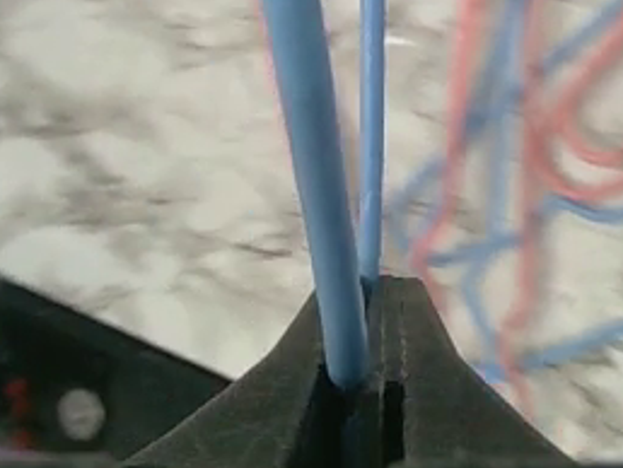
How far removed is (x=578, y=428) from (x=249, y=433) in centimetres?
30.3

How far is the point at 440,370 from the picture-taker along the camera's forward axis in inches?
4.02

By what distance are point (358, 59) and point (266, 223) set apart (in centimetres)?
9.2

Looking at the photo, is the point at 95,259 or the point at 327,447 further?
the point at 95,259

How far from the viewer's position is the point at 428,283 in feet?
1.312

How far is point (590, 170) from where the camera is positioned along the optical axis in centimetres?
34.9

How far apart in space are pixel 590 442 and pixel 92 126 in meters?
0.304

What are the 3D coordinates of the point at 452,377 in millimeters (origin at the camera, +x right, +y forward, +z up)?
(15, 100, -15)

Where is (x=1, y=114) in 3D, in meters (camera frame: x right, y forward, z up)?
(-0.178, 0.565, 0.070)

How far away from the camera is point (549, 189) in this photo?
360mm

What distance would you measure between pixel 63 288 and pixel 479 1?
29.6cm

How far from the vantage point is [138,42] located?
0.489 meters

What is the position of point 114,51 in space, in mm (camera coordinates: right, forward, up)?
(-101, 501, 95)

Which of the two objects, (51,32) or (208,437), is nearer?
(208,437)

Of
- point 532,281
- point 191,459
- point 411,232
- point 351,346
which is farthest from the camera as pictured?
point 411,232

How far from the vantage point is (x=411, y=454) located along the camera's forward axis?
0.081m

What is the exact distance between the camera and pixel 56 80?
0.532 m

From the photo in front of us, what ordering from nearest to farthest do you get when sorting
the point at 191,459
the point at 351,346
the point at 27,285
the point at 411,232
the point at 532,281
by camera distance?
the point at 191,459 < the point at 351,346 < the point at 532,281 < the point at 411,232 < the point at 27,285

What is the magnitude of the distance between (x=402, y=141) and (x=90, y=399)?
0.242 metres

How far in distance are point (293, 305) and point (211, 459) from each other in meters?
0.366

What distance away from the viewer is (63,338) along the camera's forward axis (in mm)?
542

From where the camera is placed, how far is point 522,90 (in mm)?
362

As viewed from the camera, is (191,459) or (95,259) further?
(95,259)
